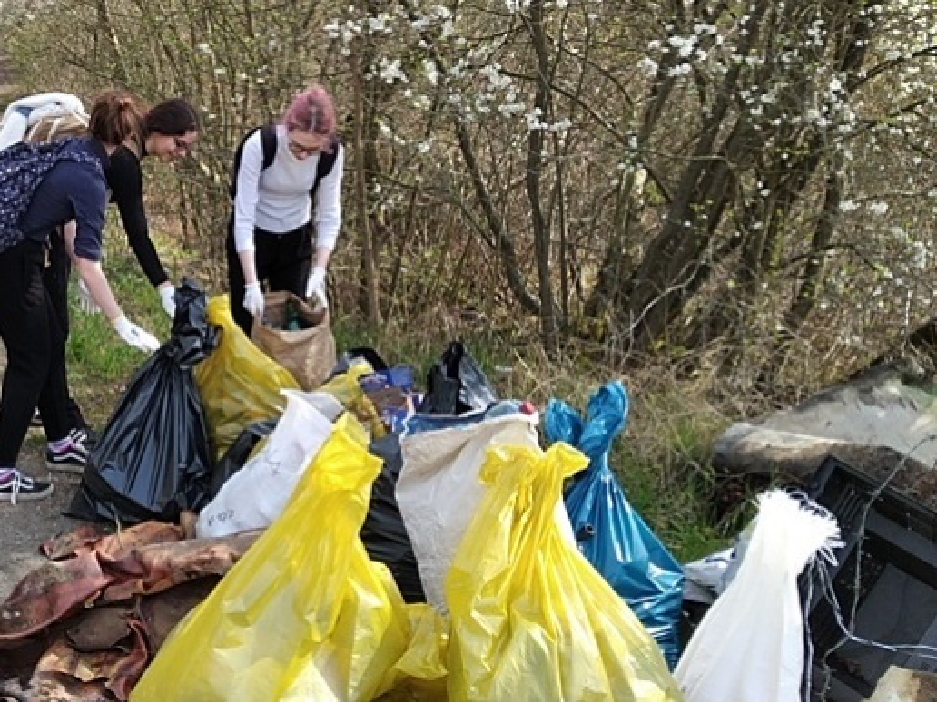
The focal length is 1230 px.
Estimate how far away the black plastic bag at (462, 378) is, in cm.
400.8
